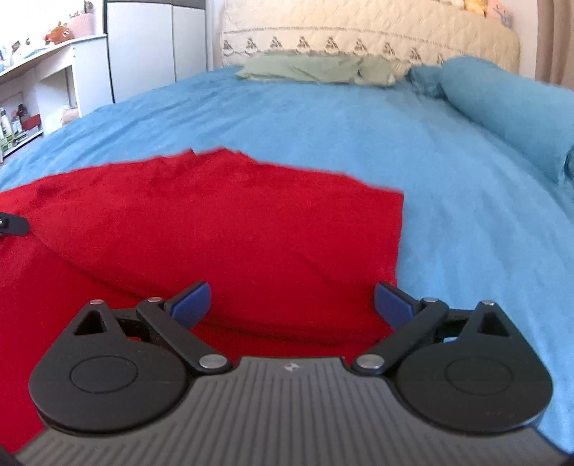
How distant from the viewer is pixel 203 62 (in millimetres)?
1321

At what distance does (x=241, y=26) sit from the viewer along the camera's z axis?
3.951 feet

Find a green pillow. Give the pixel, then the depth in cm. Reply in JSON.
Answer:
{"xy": [308, 68], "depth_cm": 101.6}

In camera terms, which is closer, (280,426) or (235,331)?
(280,426)

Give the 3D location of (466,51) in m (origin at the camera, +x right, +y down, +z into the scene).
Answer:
(0.964, -0.984, 0.997)

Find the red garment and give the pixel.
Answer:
(215,222)

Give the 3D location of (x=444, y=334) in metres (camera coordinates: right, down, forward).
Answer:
(0.054, 0.038, 0.079)

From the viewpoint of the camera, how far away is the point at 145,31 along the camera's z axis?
817 millimetres

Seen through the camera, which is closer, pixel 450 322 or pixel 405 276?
pixel 450 322

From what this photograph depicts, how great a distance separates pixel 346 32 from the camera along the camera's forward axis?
1.125m

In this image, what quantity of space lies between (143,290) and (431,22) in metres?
1.658

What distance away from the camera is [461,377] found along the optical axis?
0.046 m

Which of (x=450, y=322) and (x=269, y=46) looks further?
(x=269, y=46)

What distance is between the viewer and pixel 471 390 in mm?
41

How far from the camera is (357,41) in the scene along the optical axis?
3.736 feet

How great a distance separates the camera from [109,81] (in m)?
0.741

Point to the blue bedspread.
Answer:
(448, 214)

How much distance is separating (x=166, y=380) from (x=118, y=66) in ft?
3.943

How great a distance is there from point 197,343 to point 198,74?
165.4cm

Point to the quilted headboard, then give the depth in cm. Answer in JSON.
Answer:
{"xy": [358, 32], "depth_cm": 111.2}

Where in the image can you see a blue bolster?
(502, 107)

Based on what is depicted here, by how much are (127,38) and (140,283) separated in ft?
3.876
